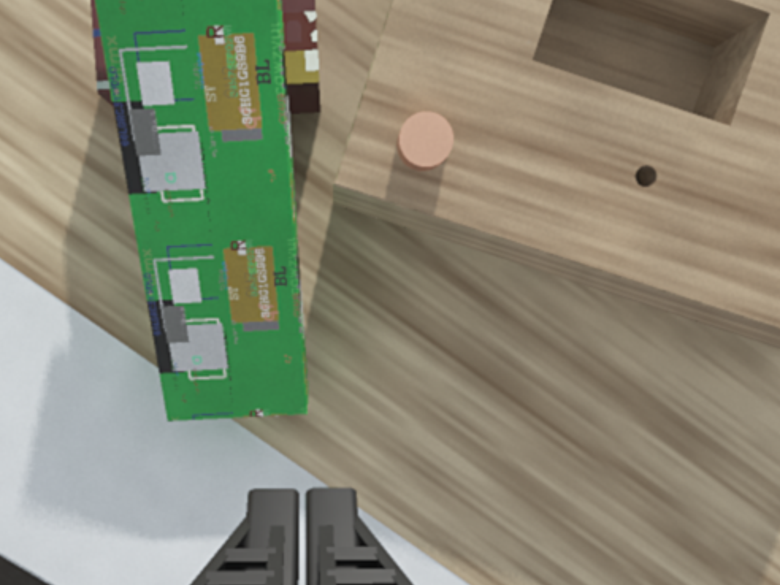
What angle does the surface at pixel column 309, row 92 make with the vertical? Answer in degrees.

0

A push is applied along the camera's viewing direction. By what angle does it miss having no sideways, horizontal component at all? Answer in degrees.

5

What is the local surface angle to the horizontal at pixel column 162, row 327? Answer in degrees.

21

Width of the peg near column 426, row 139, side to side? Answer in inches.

0.5

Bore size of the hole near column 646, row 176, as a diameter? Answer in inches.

0.2

